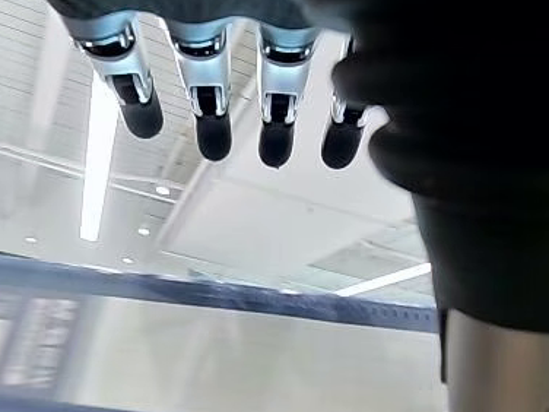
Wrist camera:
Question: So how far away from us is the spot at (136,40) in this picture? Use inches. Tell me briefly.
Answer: The spot at (136,40) appears at a camera distance of 5.1 in.

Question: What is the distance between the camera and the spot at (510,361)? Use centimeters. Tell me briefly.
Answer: The distance from the camera to the spot at (510,361) is 7.3 cm.

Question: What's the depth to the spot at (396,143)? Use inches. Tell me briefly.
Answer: The depth of the spot at (396,143) is 2.7 in.

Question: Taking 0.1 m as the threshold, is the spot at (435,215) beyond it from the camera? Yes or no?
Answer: no

